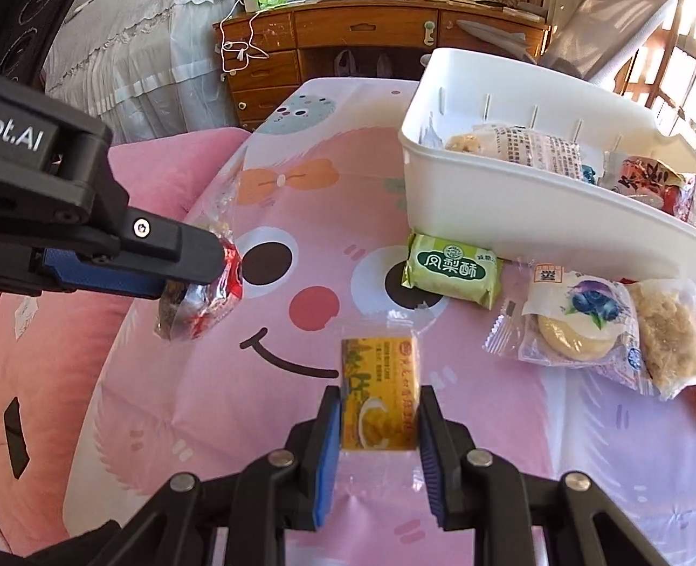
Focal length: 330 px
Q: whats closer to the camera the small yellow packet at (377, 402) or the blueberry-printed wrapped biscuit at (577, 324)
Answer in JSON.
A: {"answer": "small yellow packet"}
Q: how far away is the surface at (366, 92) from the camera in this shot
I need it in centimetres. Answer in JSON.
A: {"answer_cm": 41.3}
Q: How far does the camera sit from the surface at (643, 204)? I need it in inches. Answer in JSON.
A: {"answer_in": 5.1}
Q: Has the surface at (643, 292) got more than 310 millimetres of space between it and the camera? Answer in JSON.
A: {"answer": false}
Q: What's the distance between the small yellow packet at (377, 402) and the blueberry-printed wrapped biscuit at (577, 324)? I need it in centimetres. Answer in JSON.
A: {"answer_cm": 13.1}
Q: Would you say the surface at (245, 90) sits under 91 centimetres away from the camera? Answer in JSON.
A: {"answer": false}
